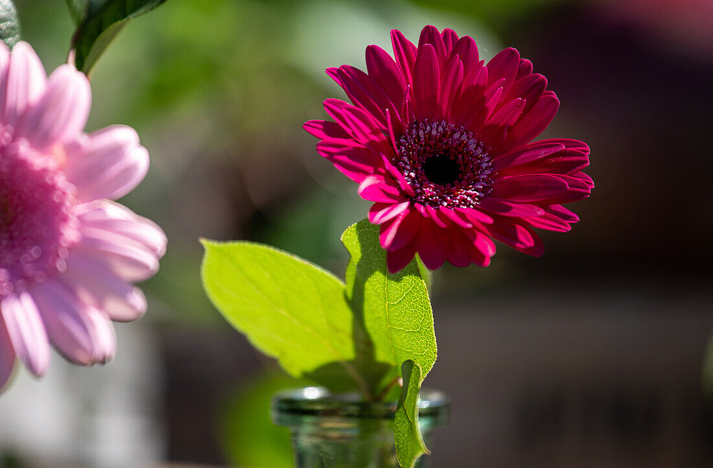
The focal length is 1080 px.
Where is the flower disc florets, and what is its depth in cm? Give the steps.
Position in the image: (443, 164)
Edges: (404, 134), (483, 196)
Size in the image = √((483 - 404)² + (196 - 134)²) = 100 px
True size ≈ 2.6 cm
Depth = focal length × true size / size in the image = 1080 × 2.6 / 100 = 28.1 cm
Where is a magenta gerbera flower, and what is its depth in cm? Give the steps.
Position in the image: (451, 150)
Edges: (327, 72), (575, 220)
Size in the image = √((575 - 327)² + (220 - 72)²) = 289 px
True size ≈ 7.3 cm
Depth = focal length × true size / size in the image = 1080 × 7.3 / 289 = 27.3 cm
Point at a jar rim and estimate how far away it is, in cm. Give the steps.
Position in the image: (350, 404)
Edges: (272, 402), (449, 406)
Size in the image = √((449 - 272)² + (406 - 402)²) = 177 px
True size ≈ 5.3 cm
Depth = focal length × true size / size in the image = 1080 × 5.3 / 177 = 32.3 cm
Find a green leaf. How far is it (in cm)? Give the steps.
Position in the image: (285, 310)
Edges: (204, 240), (366, 388)
Size in the image = √((366 - 204)² + (388 - 240)²) = 219 px
True size ≈ 6.5 cm
Depth = focal length × true size / size in the image = 1080 × 6.5 / 219 = 32.1 cm
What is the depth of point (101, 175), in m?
0.26
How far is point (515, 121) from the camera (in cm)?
27.6
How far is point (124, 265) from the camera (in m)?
0.26
